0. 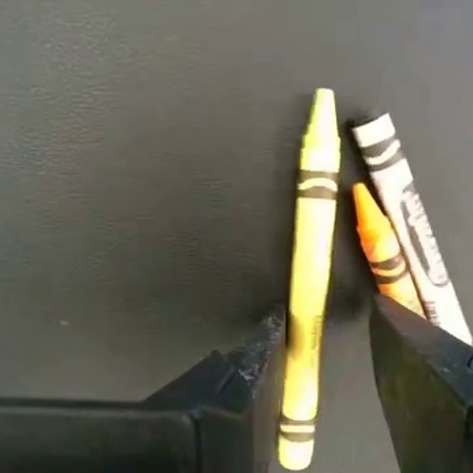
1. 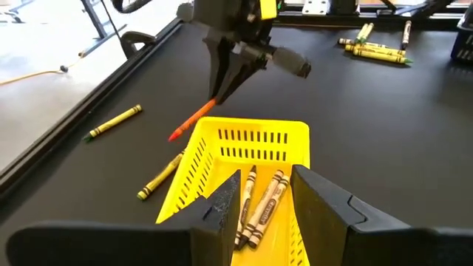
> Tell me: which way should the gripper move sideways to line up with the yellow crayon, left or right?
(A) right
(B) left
(B) left
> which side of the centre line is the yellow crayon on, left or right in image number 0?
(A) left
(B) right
(B) right
